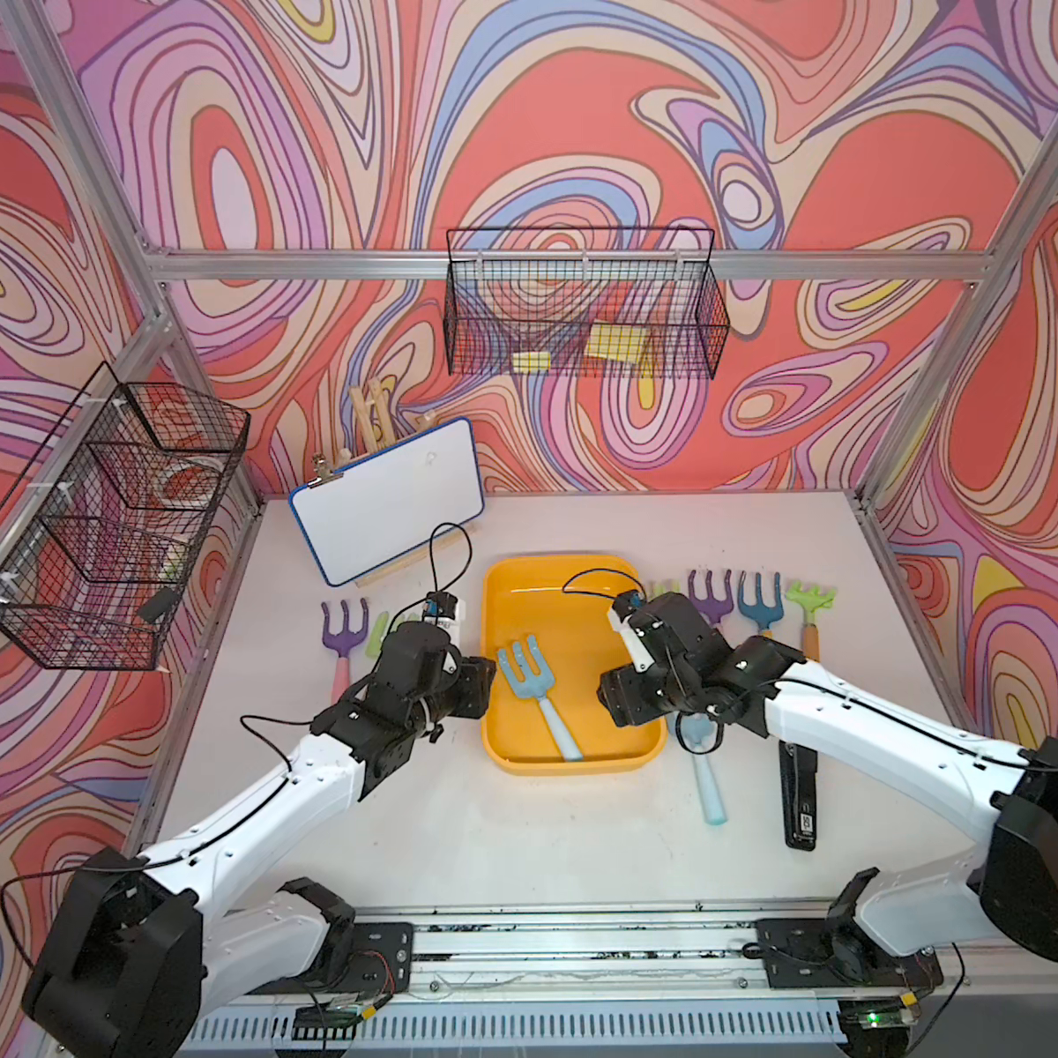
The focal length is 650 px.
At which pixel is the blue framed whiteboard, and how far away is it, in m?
(346, 517), 0.928 m
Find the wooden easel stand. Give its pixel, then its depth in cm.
(371, 423), 92.8 cm
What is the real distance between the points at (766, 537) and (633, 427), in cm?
31.6
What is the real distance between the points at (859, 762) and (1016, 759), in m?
0.10
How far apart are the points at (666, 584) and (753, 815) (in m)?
0.37
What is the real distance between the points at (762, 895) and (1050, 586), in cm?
53.6
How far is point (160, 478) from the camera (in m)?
0.88
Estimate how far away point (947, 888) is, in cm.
52.2
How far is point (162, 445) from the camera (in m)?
0.90
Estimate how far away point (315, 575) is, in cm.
101.2
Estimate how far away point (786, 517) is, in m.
1.21
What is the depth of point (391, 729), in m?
0.61
